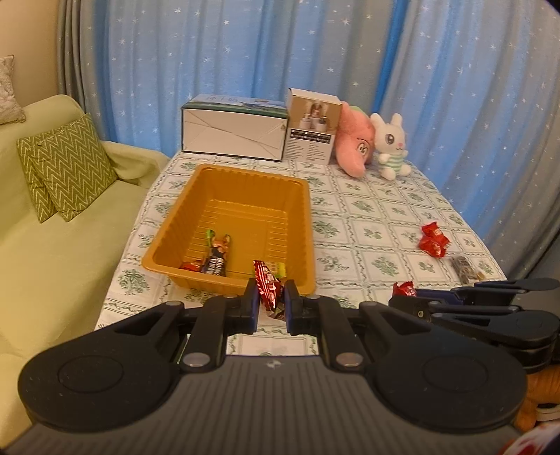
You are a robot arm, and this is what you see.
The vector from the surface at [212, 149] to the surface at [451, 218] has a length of 67.6 cm.
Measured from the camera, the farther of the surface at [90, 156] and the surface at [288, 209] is the surface at [90, 156].
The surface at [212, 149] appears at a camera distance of 65.8 cm.
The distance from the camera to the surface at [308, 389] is 5.0 cm.
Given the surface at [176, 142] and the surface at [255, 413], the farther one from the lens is the surface at [176, 142].
